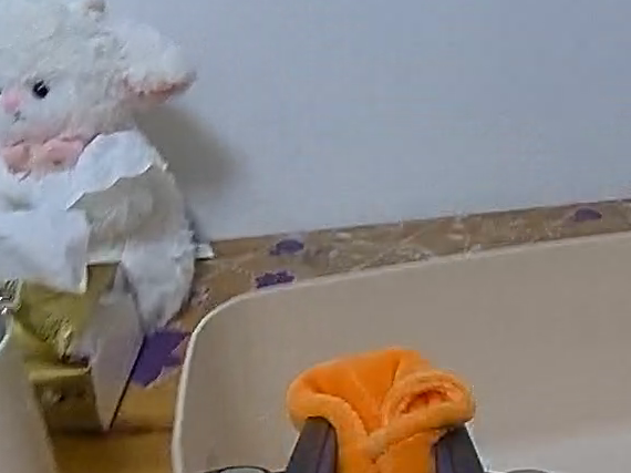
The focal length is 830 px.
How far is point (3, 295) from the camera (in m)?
0.45
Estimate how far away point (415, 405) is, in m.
0.14
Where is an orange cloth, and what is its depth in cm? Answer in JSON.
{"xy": [388, 404], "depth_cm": 14.3}
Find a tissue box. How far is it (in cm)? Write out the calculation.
Position in the image: (81, 339)
Endpoints: (66, 292), (109, 424)
Span in pixels = √((109 − 66)² + (424 − 292)²) = 139 px
Physical span ≈ 7.9 cm
Depth = focal length × physical span / span in pixels = 830 × 7.9 / 139 = 47.2 cm
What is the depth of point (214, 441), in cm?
32.1
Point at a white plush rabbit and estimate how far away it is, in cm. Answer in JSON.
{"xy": [62, 74], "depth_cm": 48.9}
